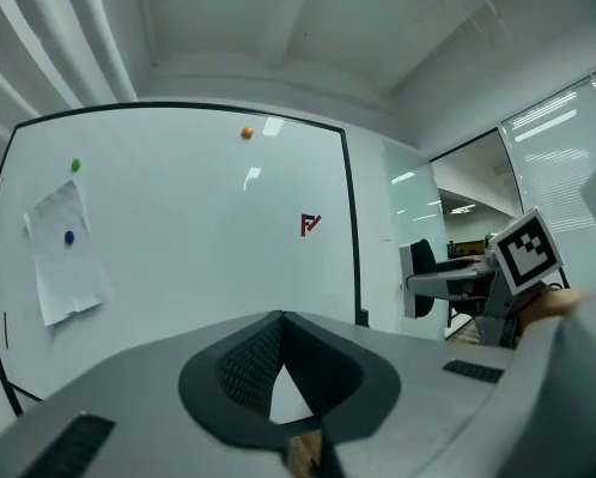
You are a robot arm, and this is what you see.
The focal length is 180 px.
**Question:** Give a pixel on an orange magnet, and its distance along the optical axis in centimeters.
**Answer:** (247, 134), 41.4 centimeters

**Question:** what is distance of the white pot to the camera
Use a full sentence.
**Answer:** This image doesn't seem to have a white pot in it.

